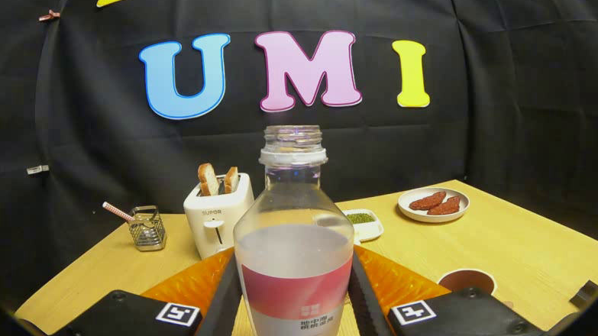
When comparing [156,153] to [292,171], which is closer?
[292,171]

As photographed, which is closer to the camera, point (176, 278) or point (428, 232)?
point (176, 278)

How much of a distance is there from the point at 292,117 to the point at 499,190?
1002 mm

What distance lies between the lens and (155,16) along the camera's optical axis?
572mm

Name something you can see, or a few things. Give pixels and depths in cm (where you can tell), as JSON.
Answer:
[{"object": "white toaster", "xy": [218, 219], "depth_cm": 40.0}, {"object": "small white dish", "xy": [362, 229], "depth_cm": 52.5}, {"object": "orange coaster", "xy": [189, 283], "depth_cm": 9.9}, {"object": "clear bottle", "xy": [294, 257]}, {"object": "wooden table", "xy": [529, 250]}, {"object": "small brown cup", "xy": [467, 280], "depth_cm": 22.3}]

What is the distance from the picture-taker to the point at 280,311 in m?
0.108

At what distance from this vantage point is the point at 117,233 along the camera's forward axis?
0.546m

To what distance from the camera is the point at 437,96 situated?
2.873 ft

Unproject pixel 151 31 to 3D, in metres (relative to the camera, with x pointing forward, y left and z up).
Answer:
(0.584, 0.480, 0.487)

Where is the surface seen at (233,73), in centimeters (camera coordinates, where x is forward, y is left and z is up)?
(68.0, 19.8, 31.9)

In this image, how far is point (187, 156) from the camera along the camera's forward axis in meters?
0.701

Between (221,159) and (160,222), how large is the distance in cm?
29.7

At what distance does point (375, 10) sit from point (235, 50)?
566 millimetres

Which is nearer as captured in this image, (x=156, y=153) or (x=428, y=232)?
(x=428, y=232)

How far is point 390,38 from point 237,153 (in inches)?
28.81

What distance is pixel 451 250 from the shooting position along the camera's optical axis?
0.413 m

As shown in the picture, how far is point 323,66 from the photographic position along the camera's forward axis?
0.735 meters

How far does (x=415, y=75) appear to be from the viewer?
2.720 ft
